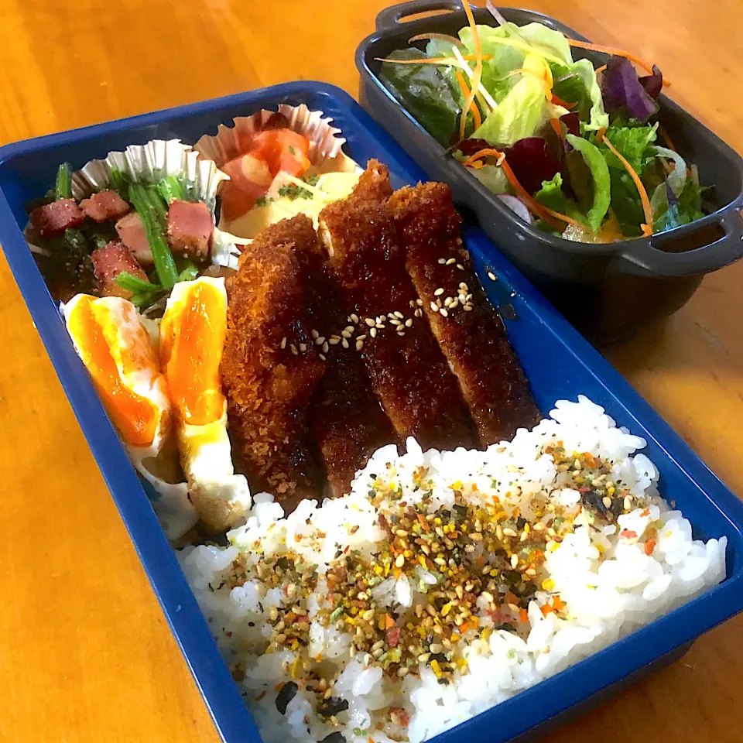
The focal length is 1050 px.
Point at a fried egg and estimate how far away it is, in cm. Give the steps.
Location: (201, 399)
Endpoints: (187, 281), (217, 529)
Size in pixels = √((217 − 187)² + (529 − 281)²) = 250 px
Real size ≈ 7.3 cm
Distance = focal length × real size / size in pixels = 1050 × 7.3 / 250 = 30.7 cm
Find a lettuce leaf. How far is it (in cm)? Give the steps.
Location: (423, 94)
Endpoints: (392, 53), (453, 132)
Size in pixels = √((453 − 392)² + (132 − 53)²) = 100 px
Real size ≈ 3.5 cm
Distance = focal length × real size / size in pixels = 1050 × 3.5 / 100 = 36.8 cm
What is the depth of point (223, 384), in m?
0.306
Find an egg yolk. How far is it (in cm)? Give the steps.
Location: (111, 378)
Endpoints: (75, 306), (148, 445)
Size in pixels = √((148 − 75)² + (445 − 306)²) = 157 px
Real size ≈ 4.4 cm
Distance = focal length × real size / size in pixels = 1050 × 4.4 / 157 = 29.4 cm
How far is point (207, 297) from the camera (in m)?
0.315
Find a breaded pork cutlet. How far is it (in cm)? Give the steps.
Location: (272, 368)
Endpoints: (265, 229), (285, 510)
Size in pixels = √((285 − 265)² + (510 − 229)²) = 282 px
Real size ≈ 8.2 cm
Distance = focal length × real size / size in pixels = 1050 × 8.2 / 282 = 30.5 cm
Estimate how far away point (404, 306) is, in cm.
32.3
